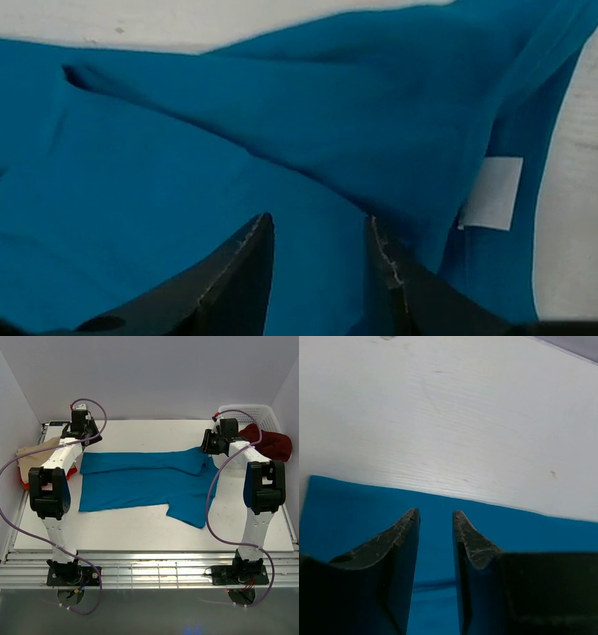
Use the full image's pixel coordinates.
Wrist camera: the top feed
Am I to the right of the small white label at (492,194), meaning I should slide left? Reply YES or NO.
NO.
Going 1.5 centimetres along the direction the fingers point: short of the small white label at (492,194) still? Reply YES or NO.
YES.
